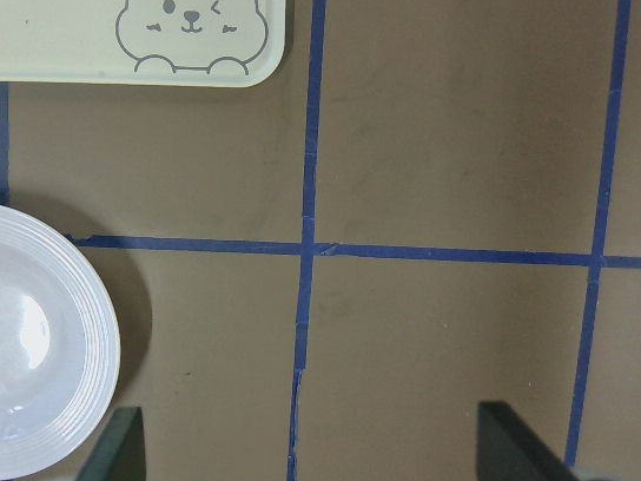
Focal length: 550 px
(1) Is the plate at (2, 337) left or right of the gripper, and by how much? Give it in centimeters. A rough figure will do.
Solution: 23 centimetres to the left
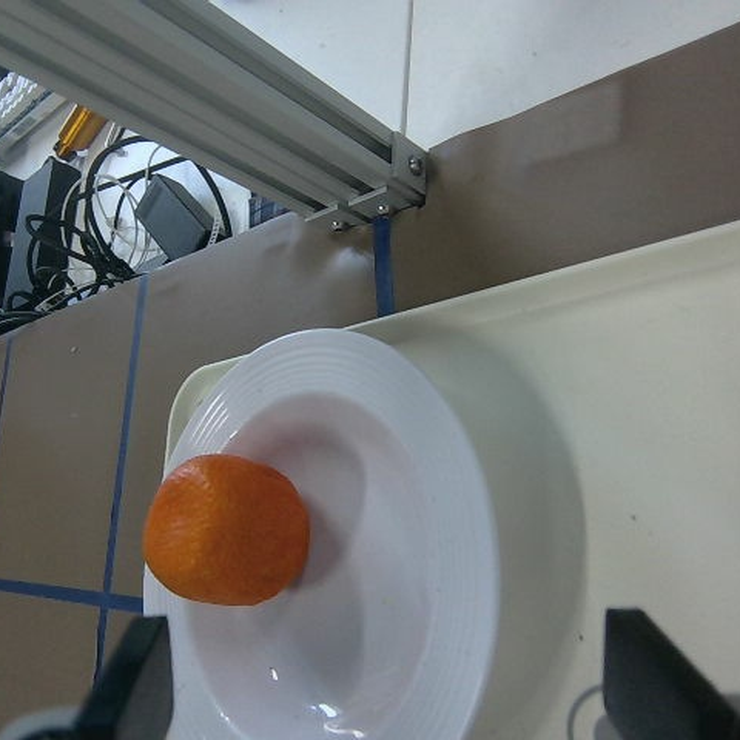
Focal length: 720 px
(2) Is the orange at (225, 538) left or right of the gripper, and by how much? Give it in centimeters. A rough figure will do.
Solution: 6 centimetres to the left
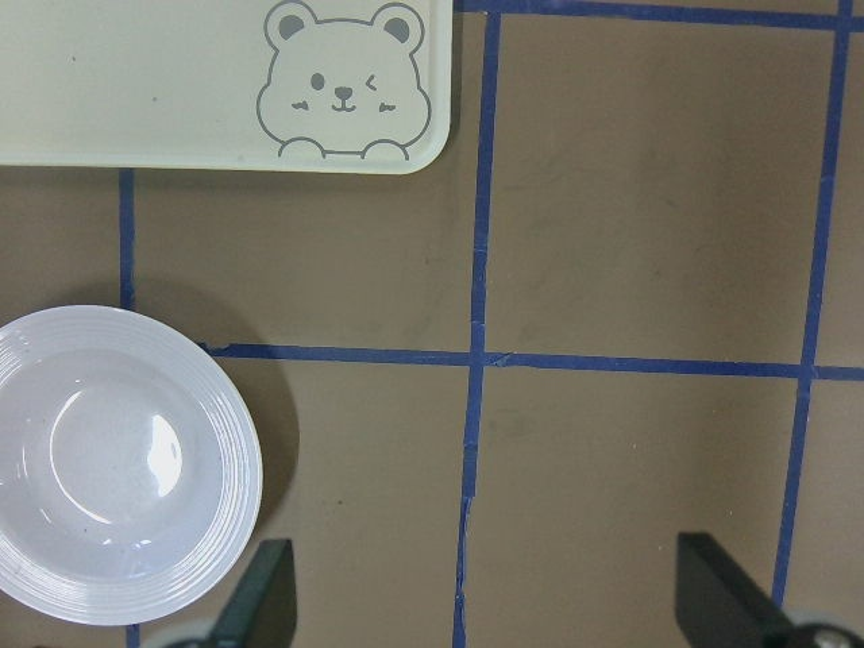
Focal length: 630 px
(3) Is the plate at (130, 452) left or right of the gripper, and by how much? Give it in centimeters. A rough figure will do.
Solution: 23 centimetres to the left
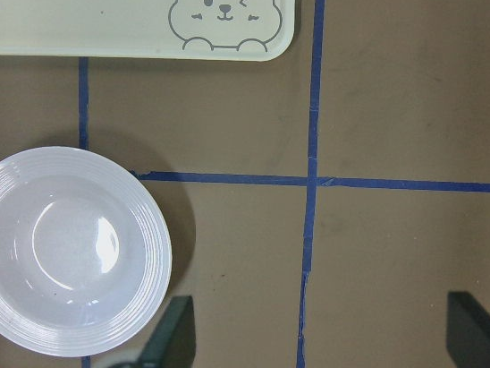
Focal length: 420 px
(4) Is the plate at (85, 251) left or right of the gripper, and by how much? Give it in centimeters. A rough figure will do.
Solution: 23 centimetres to the left
